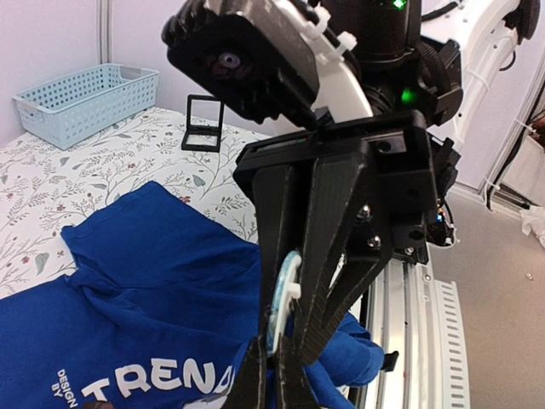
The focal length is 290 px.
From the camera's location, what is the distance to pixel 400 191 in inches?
4.88

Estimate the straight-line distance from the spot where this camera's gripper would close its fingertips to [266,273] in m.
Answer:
0.029

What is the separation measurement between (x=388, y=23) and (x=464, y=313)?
0.350 m

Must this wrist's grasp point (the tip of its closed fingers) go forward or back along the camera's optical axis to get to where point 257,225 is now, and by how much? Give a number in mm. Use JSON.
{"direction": "forward", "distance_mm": 28}

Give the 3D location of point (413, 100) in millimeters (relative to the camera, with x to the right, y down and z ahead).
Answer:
(106, -74, 188)

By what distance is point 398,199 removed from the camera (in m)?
0.128

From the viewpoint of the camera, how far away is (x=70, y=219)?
32.0 centimetres

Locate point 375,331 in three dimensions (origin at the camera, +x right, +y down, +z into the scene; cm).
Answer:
(11.3, 14.0, 27.3)

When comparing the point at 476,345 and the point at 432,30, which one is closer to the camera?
the point at 432,30

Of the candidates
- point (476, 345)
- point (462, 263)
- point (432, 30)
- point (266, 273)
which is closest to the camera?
point (266, 273)

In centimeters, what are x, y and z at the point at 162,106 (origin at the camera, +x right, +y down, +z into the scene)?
(-27.8, -24.4, 69.0)

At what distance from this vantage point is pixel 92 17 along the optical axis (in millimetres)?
547

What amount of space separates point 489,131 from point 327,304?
2.027 ft

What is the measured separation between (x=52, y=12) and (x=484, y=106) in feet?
3.157

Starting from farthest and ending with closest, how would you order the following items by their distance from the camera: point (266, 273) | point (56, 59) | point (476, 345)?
point (56, 59), point (476, 345), point (266, 273)

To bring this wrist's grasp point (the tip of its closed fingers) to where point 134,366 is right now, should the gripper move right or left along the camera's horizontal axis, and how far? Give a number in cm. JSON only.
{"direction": "left", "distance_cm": 11.7}

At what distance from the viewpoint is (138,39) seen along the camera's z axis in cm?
60.7

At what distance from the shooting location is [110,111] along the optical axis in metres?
0.506

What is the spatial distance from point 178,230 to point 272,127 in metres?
0.347

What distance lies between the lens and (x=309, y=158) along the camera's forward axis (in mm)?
121

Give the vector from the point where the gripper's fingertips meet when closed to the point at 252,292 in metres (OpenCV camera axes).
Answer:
(-0.018, 0.043, 0.194)

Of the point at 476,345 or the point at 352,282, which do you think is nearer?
the point at 352,282

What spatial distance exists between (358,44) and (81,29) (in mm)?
732

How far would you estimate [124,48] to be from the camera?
2.073 ft

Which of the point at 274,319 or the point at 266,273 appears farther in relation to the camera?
the point at 266,273

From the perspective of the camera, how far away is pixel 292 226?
0.121 metres

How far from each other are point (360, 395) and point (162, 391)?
0.574ft
